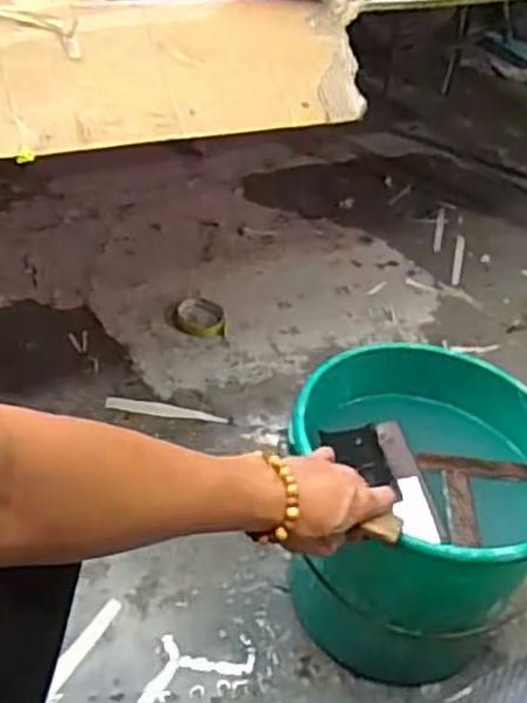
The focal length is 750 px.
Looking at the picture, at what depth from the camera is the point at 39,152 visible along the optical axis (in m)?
0.675

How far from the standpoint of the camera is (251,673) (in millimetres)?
830

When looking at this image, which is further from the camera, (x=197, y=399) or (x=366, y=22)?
(x=366, y=22)

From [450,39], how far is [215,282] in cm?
135.4

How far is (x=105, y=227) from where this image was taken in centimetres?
145.6

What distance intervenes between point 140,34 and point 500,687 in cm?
66.7

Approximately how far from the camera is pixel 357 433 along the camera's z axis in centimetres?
84.3

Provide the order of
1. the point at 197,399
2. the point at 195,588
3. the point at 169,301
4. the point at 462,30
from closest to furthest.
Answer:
1. the point at 195,588
2. the point at 197,399
3. the point at 169,301
4. the point at 462,30

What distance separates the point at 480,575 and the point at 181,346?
2.092 ft

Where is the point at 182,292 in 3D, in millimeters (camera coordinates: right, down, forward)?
(-141, -104, 1297)

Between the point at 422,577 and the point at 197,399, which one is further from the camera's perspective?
the point at 197,399

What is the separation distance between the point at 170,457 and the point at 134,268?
91.2cm

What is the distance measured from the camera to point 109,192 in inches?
60.72

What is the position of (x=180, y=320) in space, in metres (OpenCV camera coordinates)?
(-0.138, -0.054, 1.241)

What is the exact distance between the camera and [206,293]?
1308mm

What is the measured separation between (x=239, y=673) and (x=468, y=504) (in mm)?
298

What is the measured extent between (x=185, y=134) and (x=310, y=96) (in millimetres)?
160

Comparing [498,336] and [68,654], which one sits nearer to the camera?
[68,654]

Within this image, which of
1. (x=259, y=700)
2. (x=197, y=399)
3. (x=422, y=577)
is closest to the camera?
(x=422, y=577)

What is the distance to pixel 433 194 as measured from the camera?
1.686 meters

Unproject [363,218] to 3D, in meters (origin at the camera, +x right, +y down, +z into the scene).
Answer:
(0.211, -0.284, 1.589)

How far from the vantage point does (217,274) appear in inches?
53.36

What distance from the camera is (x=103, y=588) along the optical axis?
878mm
